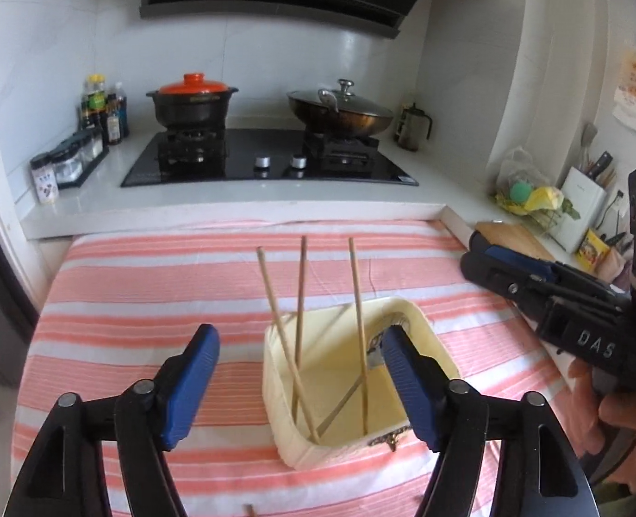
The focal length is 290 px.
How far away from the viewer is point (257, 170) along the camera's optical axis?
63.4cm

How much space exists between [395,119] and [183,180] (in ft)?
3.035

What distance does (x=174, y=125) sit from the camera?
60.4 cm

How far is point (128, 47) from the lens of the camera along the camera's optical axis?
606 millimetres

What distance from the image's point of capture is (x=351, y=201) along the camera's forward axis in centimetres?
60.3

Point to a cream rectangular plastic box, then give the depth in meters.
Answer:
[422, 333], 0.275 meters

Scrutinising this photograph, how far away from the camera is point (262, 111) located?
3.083 feet

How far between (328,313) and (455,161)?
887mm

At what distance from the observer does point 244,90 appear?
0.867 metres

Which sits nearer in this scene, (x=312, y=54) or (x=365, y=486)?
(x=365, y=486)

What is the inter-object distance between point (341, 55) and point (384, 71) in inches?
7.66

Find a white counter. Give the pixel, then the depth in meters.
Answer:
[228, 204], 0.518 meters

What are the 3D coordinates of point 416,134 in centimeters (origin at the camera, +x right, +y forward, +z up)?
(40.4, 102.9, 49.3)

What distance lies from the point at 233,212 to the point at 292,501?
48.4 cm

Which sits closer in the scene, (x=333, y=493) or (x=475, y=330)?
(x=333, y=493)

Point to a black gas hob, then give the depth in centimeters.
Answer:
(269, 165), 64.2 centimeters

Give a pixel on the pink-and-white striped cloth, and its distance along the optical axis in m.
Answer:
(154, 300), 0.376 m

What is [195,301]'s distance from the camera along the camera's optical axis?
0.393 metres

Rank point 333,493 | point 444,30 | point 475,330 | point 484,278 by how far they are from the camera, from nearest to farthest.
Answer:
point 484,278 → point 333,493 → point 475,330 → point 444,30

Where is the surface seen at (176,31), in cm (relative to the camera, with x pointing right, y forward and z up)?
(-45.9, 64.1, 76.4)

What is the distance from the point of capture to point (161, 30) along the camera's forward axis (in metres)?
0.617
